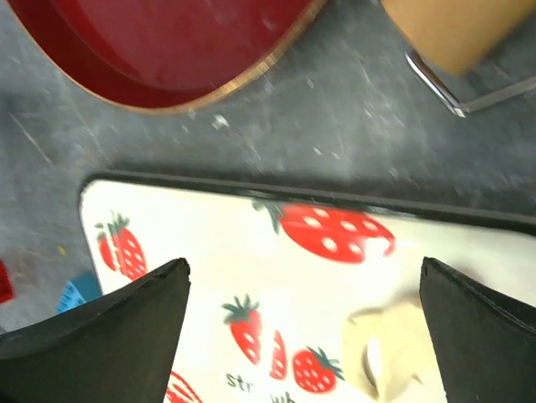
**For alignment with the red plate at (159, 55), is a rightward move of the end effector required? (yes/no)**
no

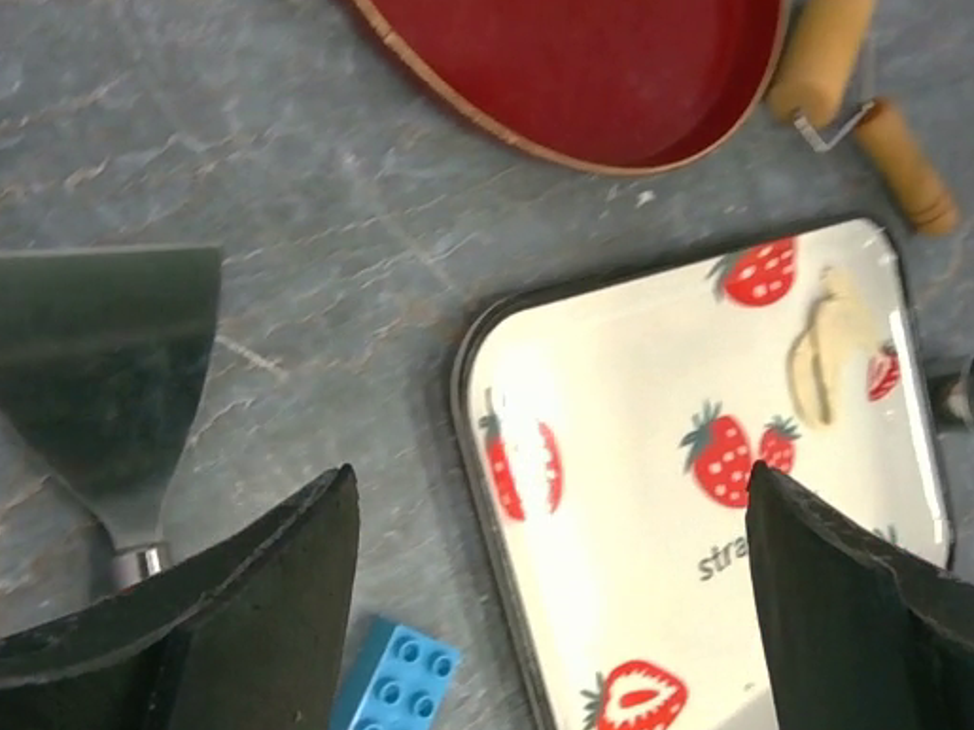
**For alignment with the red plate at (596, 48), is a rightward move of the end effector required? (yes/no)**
yes

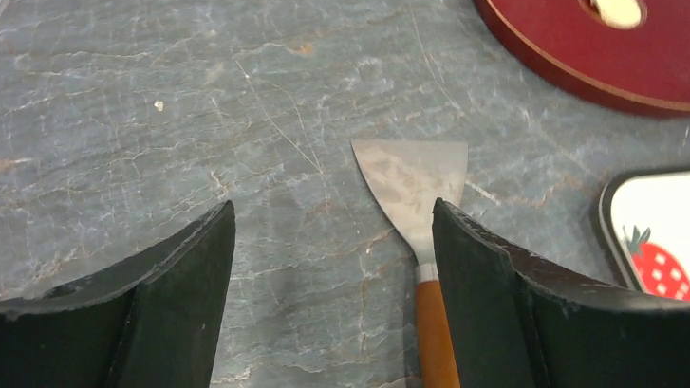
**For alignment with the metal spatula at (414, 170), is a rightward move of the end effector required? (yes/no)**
yes

